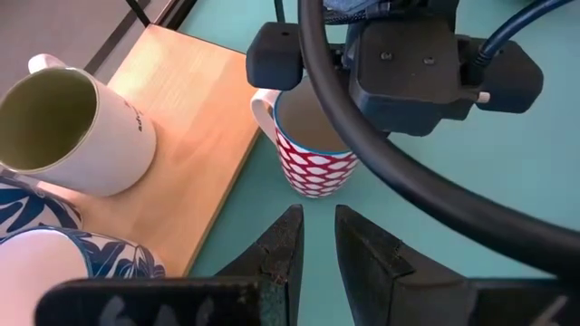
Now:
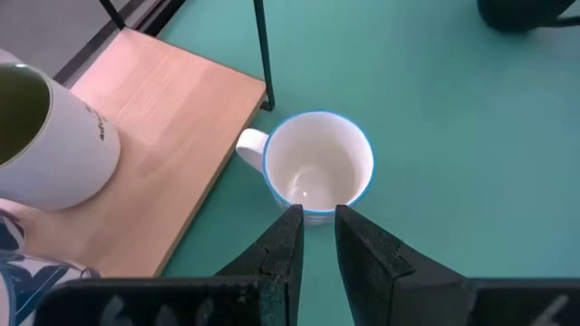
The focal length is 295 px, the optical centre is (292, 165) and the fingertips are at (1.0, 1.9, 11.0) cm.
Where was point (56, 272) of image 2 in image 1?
[117, 247]
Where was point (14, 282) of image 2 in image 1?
[88, 254]
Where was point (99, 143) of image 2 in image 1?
[138, 134]
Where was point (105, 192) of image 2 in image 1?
[146, 178]
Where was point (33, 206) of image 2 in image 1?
[86, 194]
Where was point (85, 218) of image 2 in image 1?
[131, 202]
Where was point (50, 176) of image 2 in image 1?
[100, 166]
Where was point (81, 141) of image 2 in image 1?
[123, 134]
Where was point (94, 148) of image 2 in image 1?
[134, 140]
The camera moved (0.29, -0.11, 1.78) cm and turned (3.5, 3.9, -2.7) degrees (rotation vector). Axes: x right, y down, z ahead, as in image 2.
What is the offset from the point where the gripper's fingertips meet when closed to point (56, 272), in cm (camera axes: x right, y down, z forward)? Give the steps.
In image 1: (117, 247)
Lens distortion: small
Without the rotation = (117, 247) rotated by (-3.5, -3.9, 2.7) degrees = (81, 262)
Disparity in x = 81 - 56 = 25 px
Pixels from centre = 81 - 292 = -211 px
Depth = (focal length * move right - pixels from centre * move ahead) / disparity = (295 * 0.29 - (-211) * 1.78) / 25 = (85.55 - (-375.58)) / 25 = 461.13 / 25 = 18.4 cm
Right of the camera ≈ -14.9 cm
Down from the camera ≈ 6.8 cm
Offset = (right, down, depth) - fingertips = (-14.9, 6.8, 18.4) - (1.0, 1.9, 11.0) = (-15.9, 4.9, 7.4) cm
Between the fingers? no
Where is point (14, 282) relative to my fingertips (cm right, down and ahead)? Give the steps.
In image 1: (88, 254)
Lens distortion: small
Without the rotation = (88, 254) rotated by (-3.5, -3.9, 2.7) degrees = (47, 268)
Disparity in x = 47 - 14 = 33 px
Pixels from centre = 47 - 292 = -245 px
Depth = (focal length * move right - pixels from centre * move ahead) / disparity = (295 * 0.29 - (-245) * 1.78) / 33 = (85.55 - (-436.1)) / 33 = 521.65 / 33 = 15.8 cm
Right of the camera ≈ -15.1 cm
Down from the camera ≈ 6.4 cm
Offset = (right, down, depth) - fingertips = (-15.1, 6.4, 15.8) - (1.0, 1.9, 11.0) = (-16.1, 4.5, 4.8) cm
Between the fingers? no
